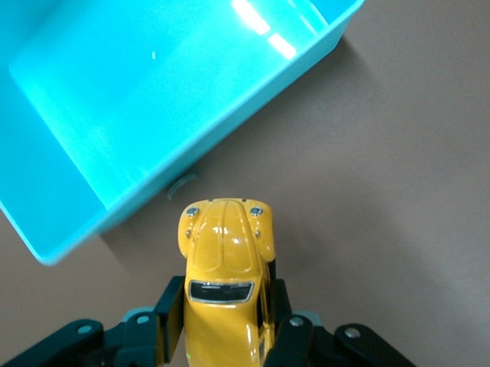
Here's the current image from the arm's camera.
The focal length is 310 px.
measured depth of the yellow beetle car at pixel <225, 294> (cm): 13.8
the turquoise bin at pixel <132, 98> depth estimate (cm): 33.9
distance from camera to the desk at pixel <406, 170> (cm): 28.5
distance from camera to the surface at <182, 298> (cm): 14.8
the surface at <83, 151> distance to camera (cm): 36.1
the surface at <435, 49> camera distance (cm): 26.6
